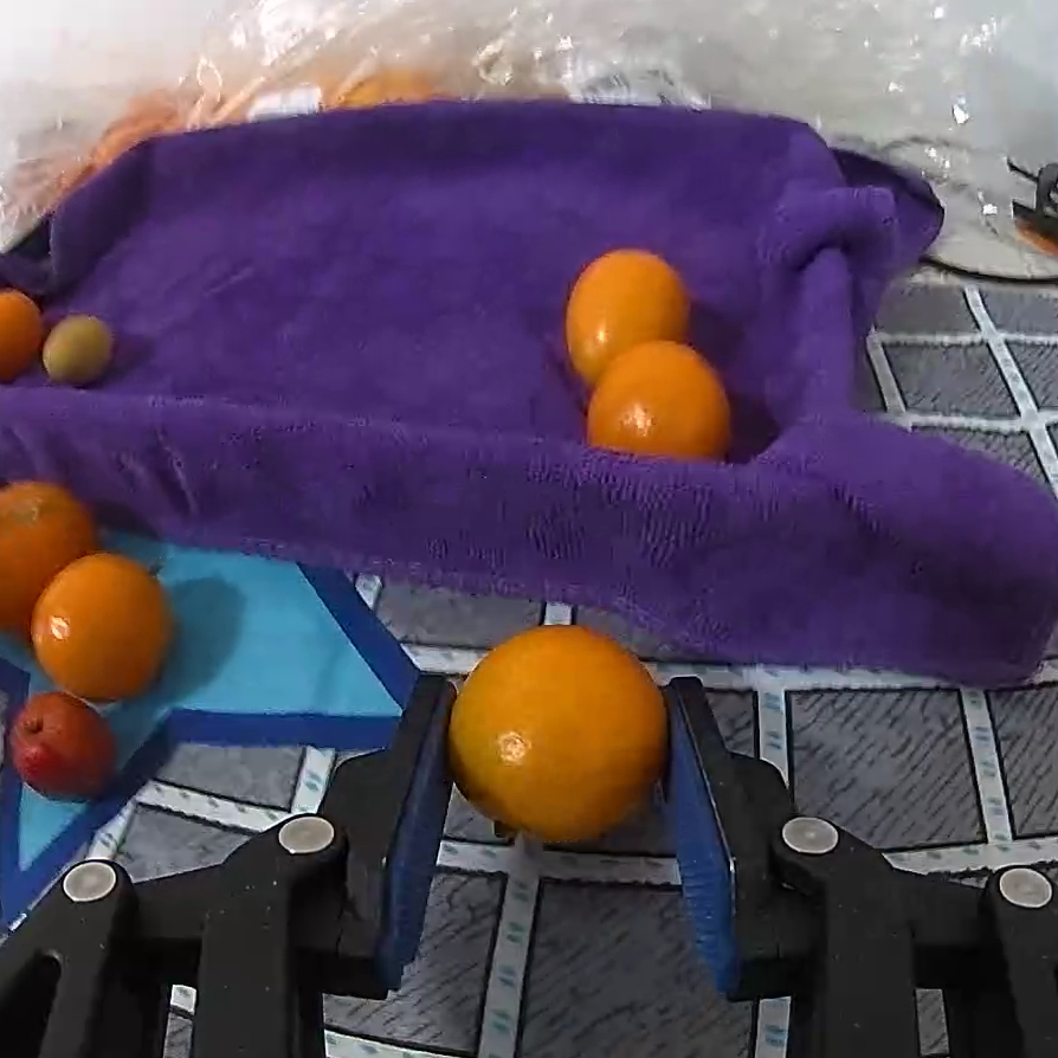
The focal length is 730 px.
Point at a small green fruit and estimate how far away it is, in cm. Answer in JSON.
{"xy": [77, 349], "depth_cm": 20.2}
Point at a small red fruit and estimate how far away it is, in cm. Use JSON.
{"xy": [62, 746], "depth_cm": 11.5}
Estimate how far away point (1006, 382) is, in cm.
18.6
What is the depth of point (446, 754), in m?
0.11
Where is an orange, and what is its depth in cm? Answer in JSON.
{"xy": [559, 734], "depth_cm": 10.0}
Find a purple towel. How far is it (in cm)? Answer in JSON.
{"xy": [426, 323], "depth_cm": 21.5}
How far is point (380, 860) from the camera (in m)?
0.07
